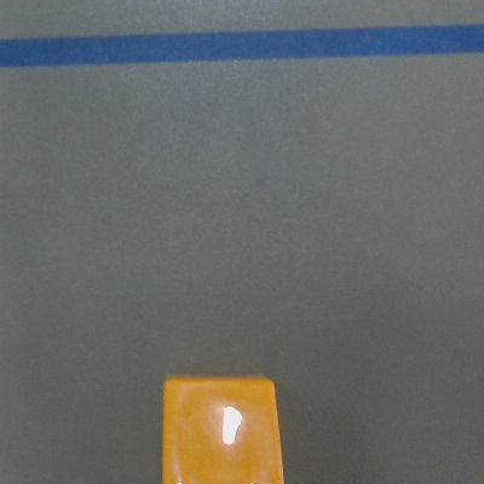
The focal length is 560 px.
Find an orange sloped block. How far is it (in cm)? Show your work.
Position in the image: (224, 483)
Opposite edges: (162, 462), (281, 462)
Span in the image = 281 - 162 = 119 px
True span ≈ 2.9 cm
Depth = focal length × true span / span in the image = 560 × 2.9 / 119 = 13.6 cm
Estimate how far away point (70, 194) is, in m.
0.187
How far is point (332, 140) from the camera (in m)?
0.185
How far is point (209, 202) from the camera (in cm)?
18.5
